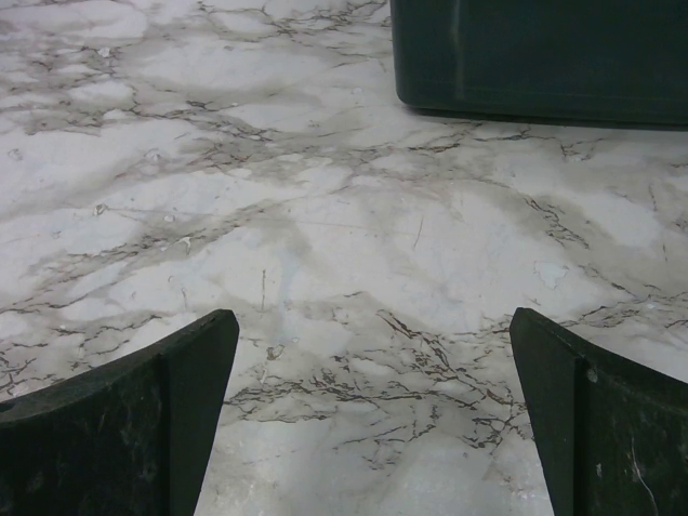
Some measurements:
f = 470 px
Operator: The point at (16,136) nearer to the lens than the point at (603,230)?
Robot: nope
Operator: What is the distance between the camera and the point at (538,379)?
Robot: 11.9 centimetres
Operator: Estimate how far from the lens the point at (435,344) is.
Robot: 21.0 centimetres
Operator: How far into the scene is the point at (341,235), counting from the camera?
Robot: 24.8 centimetres
Operator: What depth would a depth sensor at the camera report for the point at (400,479)?
Robot: 18.2 centimetres
Operator: How far does the point at (277,345) lie from the point of view of this shot?
Robot: 21.8 centimetres
